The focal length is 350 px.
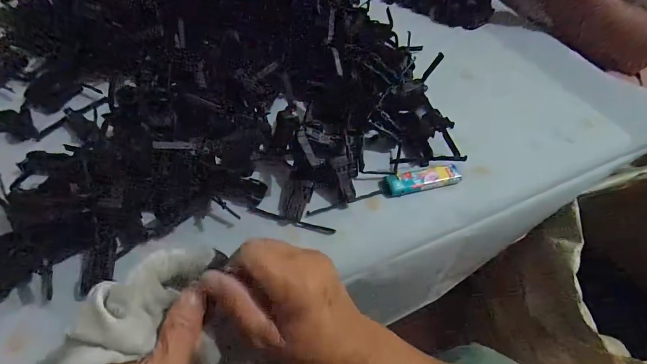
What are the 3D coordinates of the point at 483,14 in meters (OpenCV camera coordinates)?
(0.264, -0.276, 0.579)

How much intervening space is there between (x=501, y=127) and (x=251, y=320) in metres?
0.42

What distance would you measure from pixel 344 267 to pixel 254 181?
4.75 inches

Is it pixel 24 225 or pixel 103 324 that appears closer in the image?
pixel 103 324

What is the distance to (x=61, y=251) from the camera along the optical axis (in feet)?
0.95

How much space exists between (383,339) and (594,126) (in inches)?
14.69

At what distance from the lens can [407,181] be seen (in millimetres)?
353

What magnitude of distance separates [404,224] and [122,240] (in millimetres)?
257

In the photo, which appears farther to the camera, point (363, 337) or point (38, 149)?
point (38, 149)

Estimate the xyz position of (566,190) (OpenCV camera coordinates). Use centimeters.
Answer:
(28.0, 1.0, 40.3)

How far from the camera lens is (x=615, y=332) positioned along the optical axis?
0.56 meters

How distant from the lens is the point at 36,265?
11.22 inches

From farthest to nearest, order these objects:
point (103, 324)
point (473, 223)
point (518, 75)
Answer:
point (518, 75) → point (473, 223) → point (103, 324)

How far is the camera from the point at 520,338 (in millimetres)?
412

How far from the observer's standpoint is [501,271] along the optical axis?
0.45 metres

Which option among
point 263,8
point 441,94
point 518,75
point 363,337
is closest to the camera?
point 363,337

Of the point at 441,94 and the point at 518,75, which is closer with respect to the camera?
the point at 518,75

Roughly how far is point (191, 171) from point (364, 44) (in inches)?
9.56

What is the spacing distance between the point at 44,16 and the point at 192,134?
11.49 inches

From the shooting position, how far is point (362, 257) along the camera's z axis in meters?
0.32

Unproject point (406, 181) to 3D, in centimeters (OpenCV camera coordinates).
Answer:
(8.4, -0.1, 35.4)

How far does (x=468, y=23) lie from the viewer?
557 mm

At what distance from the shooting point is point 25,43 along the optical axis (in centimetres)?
44.4
